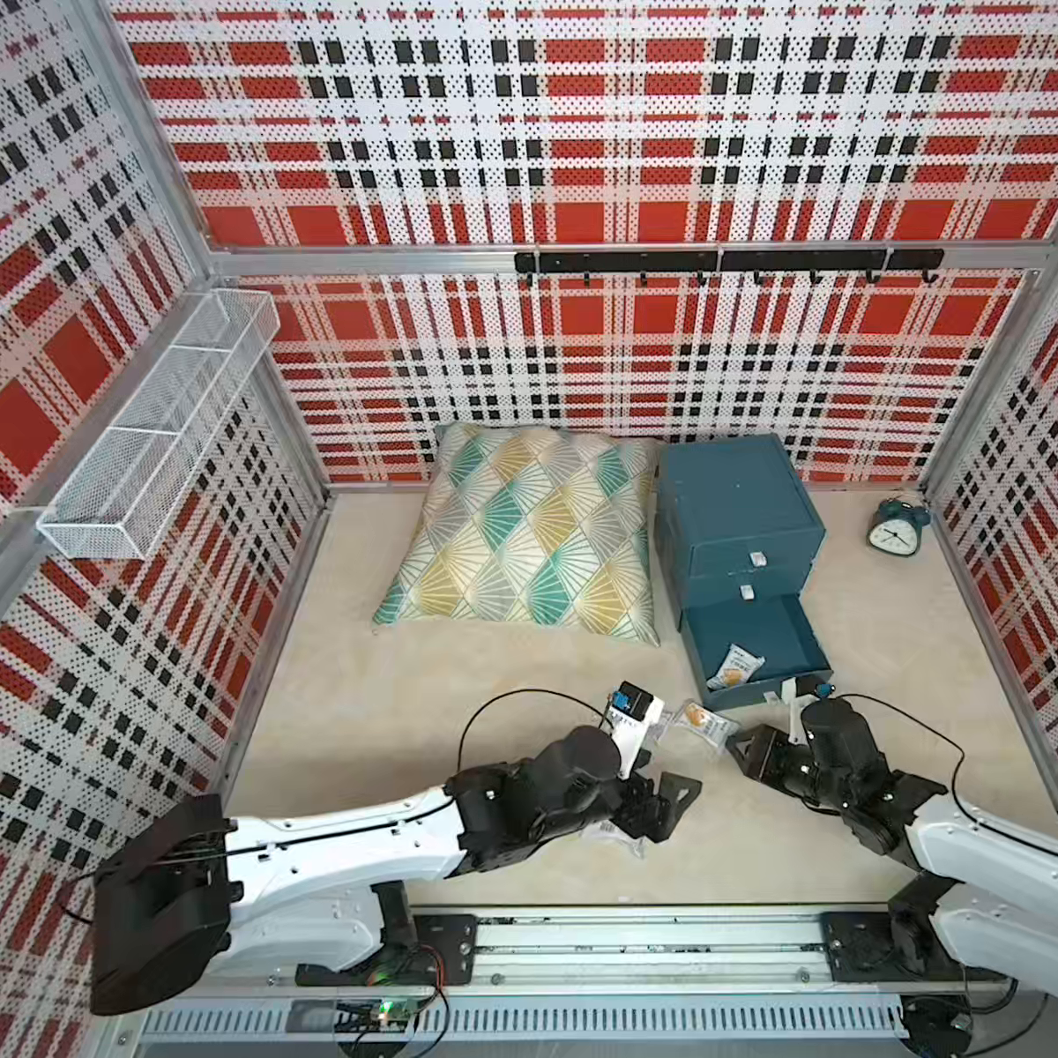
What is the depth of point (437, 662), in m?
0.997
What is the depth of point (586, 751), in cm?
58.4
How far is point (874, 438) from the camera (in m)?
1.218
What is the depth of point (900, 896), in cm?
67.6
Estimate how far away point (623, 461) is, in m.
1.085
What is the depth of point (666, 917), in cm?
78.0
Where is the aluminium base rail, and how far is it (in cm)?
(738, 983), 73.2 cm
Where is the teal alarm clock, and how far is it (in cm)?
(897, 526), 109.8 cm
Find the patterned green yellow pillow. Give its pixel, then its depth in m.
(525, 526), 0.962 m
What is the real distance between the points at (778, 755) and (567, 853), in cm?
29.6
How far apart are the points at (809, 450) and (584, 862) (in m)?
0.840
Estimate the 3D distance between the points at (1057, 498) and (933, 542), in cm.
23.1
